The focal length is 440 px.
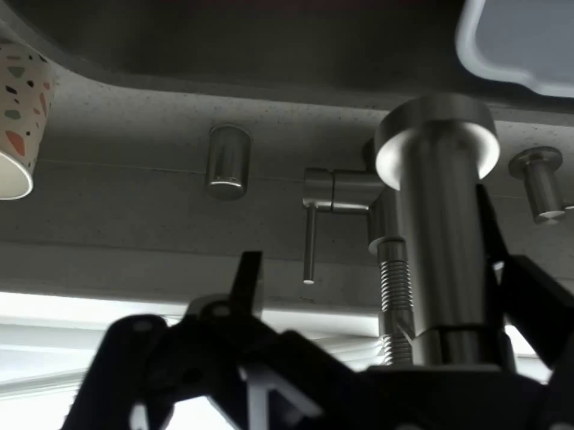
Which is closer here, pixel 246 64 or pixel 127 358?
pixel 127 358

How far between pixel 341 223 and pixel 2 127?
32.8 cm

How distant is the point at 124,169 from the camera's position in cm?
51.6

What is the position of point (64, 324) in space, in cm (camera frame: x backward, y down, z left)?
(-50.1, 12.4, 25.1)

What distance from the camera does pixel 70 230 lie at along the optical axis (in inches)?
18.72

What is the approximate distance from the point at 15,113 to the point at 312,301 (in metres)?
0.30

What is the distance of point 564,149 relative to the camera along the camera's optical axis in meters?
0.44

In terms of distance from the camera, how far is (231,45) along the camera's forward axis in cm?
44.9

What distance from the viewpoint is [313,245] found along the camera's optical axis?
1.347 feet

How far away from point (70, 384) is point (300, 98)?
35.7cm

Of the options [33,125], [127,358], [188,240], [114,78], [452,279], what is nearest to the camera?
[127,358]

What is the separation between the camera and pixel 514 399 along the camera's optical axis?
8.5 centimetres

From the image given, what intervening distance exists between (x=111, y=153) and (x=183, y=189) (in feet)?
0.29

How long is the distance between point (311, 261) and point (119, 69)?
0.26 m

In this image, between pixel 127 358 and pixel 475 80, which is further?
pixel 475 80

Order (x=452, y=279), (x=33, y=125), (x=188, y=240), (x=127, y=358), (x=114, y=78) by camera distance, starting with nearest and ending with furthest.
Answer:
(x=127, y=358) < (x=452, y=279) < (x=33, y=125) < (x=114, y=78) < (x=188, y=240)

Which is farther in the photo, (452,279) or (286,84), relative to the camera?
(286,84)

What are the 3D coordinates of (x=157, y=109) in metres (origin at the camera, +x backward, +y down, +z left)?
(-0.433, -0.104, 0.127)

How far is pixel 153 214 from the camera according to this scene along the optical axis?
49.0 cm

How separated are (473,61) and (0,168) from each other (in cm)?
42.3

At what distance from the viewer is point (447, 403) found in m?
0.08

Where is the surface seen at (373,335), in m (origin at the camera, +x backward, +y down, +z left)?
(-0.477, 0.133, -0.095)

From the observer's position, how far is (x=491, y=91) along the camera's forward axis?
430 millimetres
